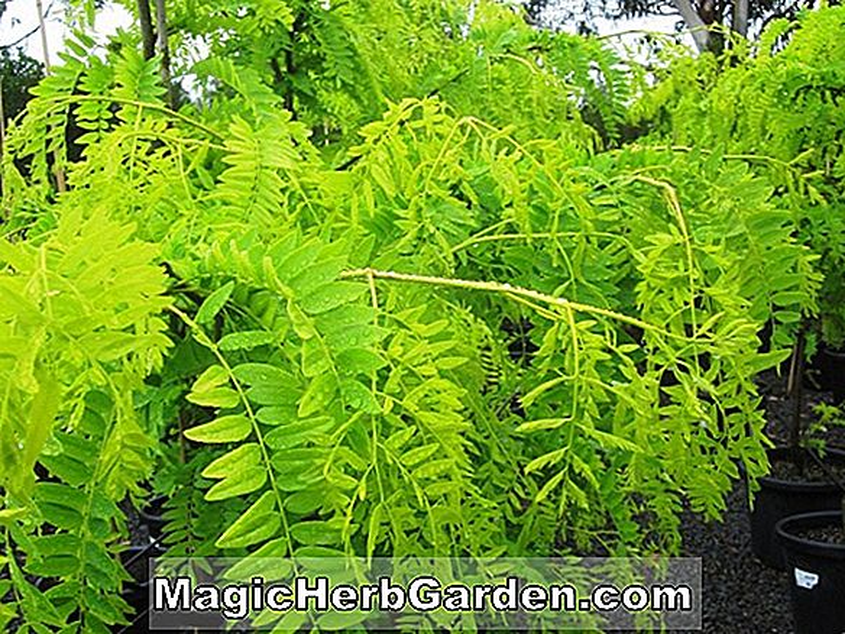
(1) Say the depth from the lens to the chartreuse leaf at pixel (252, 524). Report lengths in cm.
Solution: approximately 99.3 centimeters
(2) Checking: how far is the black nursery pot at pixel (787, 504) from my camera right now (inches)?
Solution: approximately 130.9 inches
